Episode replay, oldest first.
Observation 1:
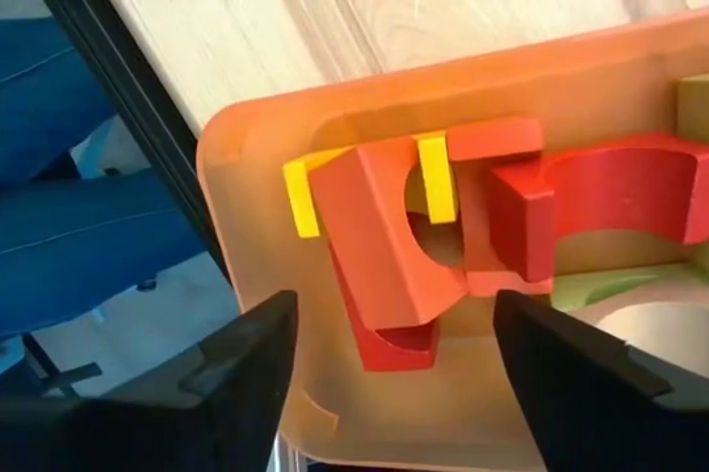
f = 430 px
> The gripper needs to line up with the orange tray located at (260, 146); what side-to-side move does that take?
4.5 cm to the left
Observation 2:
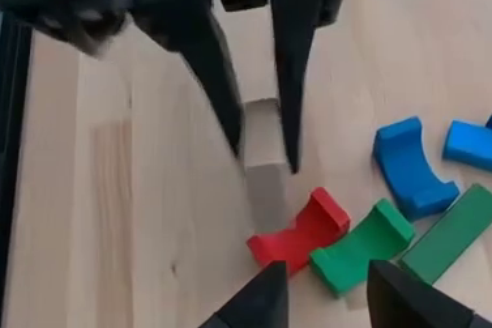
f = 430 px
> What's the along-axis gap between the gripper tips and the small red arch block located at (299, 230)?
16.2 cm
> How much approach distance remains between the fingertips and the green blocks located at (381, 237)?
15.0 cm
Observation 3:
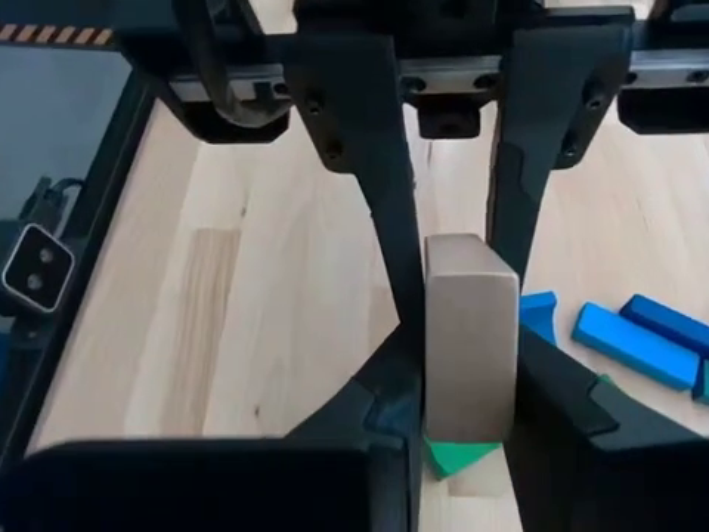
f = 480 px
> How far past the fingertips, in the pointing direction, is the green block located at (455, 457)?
10.9 cm
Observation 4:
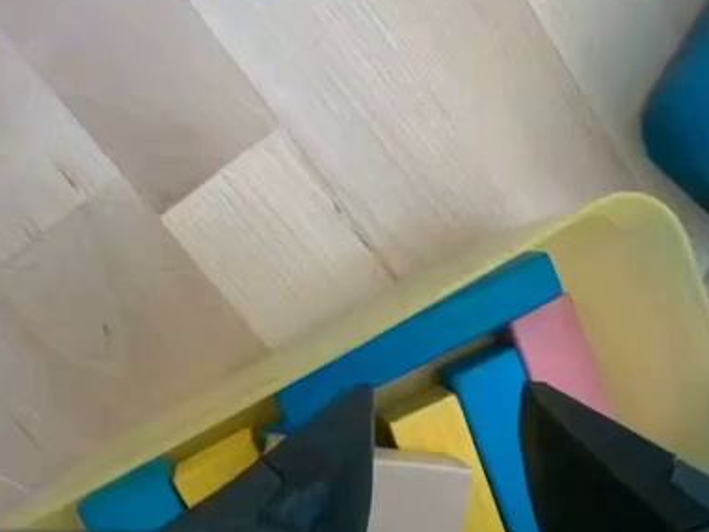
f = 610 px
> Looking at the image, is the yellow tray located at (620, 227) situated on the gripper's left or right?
right
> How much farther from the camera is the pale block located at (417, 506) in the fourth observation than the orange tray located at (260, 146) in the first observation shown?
3.5 cm
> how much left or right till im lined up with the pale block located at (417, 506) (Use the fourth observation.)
0.4 cm to the left
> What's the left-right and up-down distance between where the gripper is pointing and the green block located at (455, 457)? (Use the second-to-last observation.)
1.6 cm to the right and 13.2 cm down
